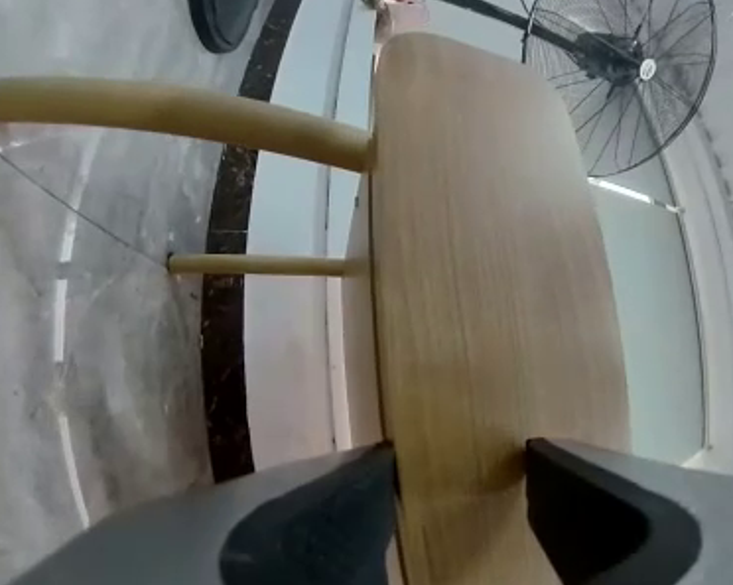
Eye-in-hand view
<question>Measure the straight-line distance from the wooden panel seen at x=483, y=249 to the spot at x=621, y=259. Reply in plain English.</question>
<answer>Approximately 63.6 inches.</answer>
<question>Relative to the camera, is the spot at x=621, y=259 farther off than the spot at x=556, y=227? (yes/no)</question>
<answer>Yes.</answer>
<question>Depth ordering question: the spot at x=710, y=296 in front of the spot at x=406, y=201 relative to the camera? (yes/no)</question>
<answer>No.</answer>
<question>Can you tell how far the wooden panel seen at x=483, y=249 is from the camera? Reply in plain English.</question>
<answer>Roughly 3.9 inches.</answer>
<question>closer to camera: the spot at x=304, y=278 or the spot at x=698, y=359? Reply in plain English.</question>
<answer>The spot at x=304, y=278 is closest.</answer>
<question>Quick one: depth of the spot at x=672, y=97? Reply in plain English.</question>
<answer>Close to 48.3 inches.</answer>
